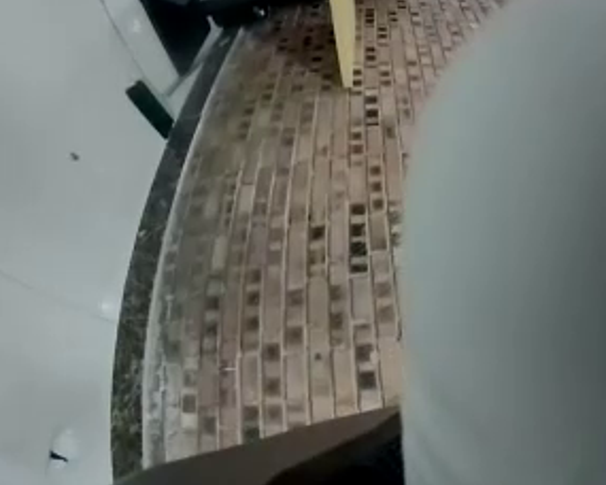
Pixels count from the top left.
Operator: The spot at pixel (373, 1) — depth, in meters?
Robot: 1.556 m.
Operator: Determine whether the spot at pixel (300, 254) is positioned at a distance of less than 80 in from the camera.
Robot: Yes.
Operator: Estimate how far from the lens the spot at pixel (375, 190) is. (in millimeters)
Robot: 975 mm.
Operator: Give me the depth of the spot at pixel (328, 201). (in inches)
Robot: 39.4 in.
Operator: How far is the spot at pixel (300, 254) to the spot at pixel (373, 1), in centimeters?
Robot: 154.7 cm.
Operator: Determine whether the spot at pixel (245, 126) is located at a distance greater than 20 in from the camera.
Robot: Yes.
